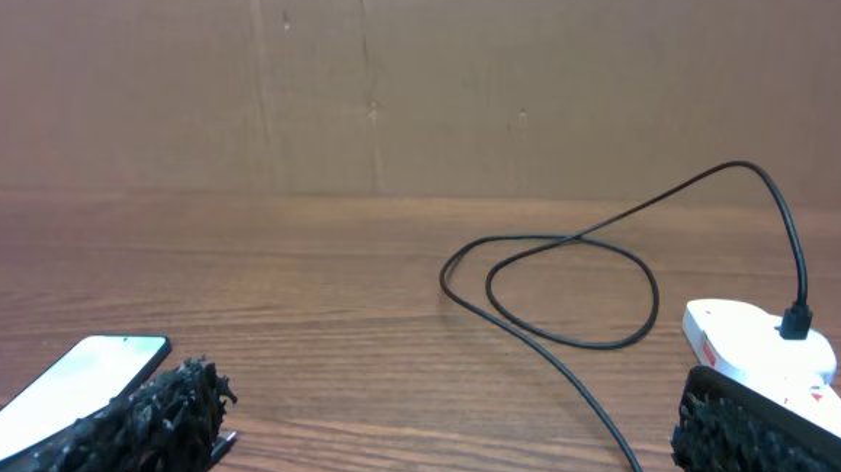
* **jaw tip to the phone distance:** 371 mm
